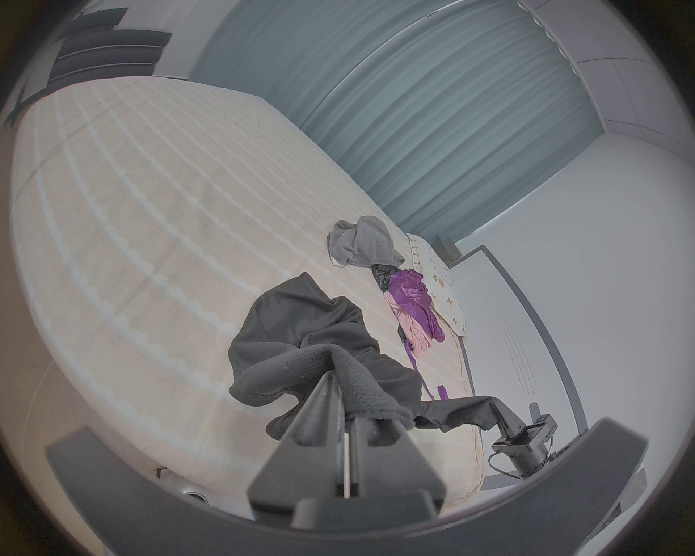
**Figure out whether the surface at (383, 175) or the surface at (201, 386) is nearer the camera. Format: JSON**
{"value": "surface at (201, 386)"}

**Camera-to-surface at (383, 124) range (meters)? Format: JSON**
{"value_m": 1.173}

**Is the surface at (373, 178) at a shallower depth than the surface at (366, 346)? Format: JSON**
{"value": false}

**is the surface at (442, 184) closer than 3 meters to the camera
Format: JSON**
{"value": true}

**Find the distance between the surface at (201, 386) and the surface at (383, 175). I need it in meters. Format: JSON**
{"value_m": 1.654}

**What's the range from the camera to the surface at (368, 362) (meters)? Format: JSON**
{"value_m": 0.323}

